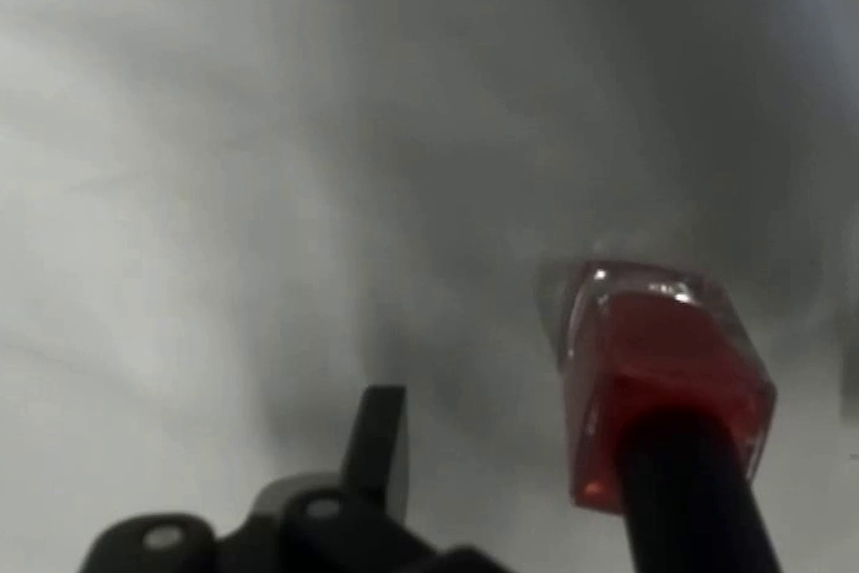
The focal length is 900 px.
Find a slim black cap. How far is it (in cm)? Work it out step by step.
Position in the image: (703, 533)
Endpoints: (629, 538), (758, 508)
Size in pixels = sqrt((758 - 629)^2 + (538 - 508)^2) = 132 px
True size: about 1.7 cm
Depth = focal length * true size / size in pixels = 900 * 1.7 / 132 = 11.6 cm
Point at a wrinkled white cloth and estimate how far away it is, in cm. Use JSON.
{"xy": [59, 277], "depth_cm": 17.2}
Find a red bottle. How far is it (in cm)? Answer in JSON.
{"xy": [660, 338], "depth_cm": 14.4}
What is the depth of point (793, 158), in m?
0.16
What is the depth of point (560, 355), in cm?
17.5
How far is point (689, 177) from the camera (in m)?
0.16
